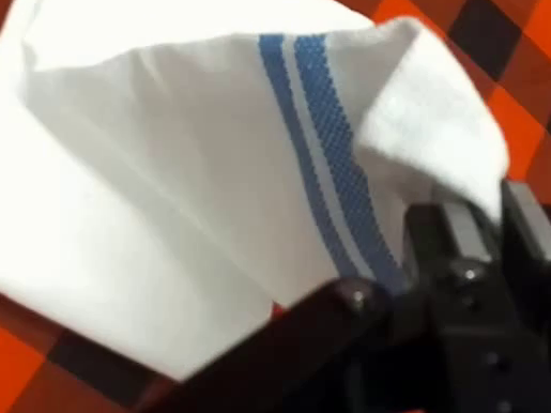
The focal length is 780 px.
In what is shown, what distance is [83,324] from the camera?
30.5 cm

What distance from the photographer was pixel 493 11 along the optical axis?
16.63 inches

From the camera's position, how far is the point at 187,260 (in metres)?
0.326

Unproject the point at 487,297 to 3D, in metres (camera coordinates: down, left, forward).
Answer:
(0.014, -0.033, 0.122)

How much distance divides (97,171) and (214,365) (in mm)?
218

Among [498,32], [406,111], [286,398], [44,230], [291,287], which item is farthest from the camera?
[498,32]

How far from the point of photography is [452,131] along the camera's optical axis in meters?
0.165

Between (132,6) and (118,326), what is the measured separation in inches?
5.10

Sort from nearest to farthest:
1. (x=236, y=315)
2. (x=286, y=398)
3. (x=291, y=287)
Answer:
1. (x=286, y=398)
2. (x=291, y=287)
3. (x=236, y=315)

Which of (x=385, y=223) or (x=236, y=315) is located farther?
(x=236, y=315)

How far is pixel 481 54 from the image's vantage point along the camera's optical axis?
41.4 centimetres

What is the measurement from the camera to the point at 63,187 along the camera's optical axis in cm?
31.0

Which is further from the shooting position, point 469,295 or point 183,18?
point 183,18

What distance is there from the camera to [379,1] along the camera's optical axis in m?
0.389

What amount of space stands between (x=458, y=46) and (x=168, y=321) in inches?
8.28

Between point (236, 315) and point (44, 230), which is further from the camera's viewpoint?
point (236, 315)

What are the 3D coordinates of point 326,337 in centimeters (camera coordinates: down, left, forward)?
(1.8, -0.7, 11.2)

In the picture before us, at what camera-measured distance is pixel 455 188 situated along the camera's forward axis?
159 mm

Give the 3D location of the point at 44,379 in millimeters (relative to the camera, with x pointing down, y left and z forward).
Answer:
(63, 85, 303)

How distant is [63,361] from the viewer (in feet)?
1.006

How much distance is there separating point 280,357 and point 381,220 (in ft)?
0.279

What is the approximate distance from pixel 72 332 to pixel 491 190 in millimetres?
200
